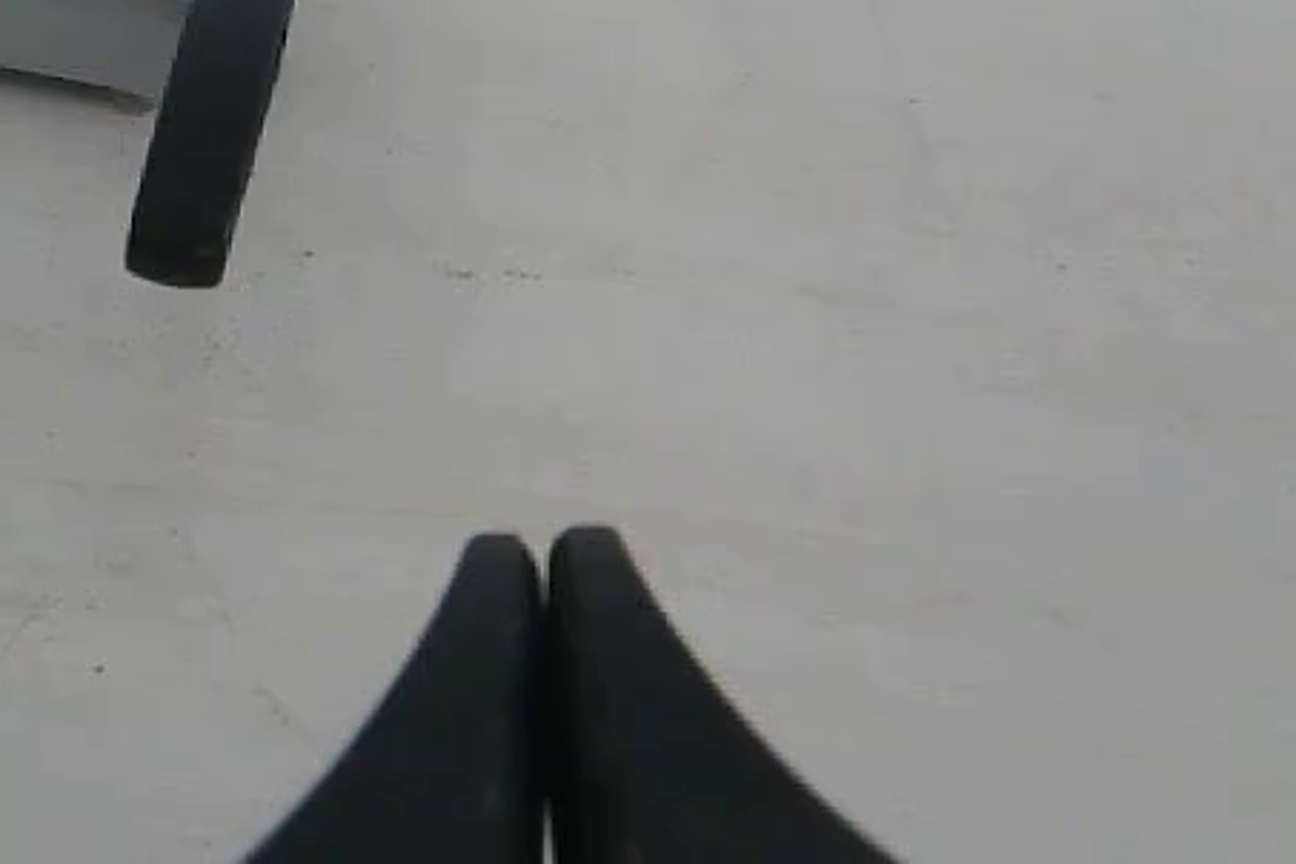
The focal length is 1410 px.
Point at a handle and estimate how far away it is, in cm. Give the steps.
Position in the image: (224, 101)
Endpoints: (173, 76), (270, 103)
Size in the image = √((270 - 173)² + (103 - 76)²) = 101 px
Real size ≈ 1.9 cm
Depth = focal length × real size / size in the image = 1410 × 1.9 / 101 = 26.5 cm
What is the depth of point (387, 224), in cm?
34.9
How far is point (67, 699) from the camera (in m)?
0.25
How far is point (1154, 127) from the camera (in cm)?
46.9
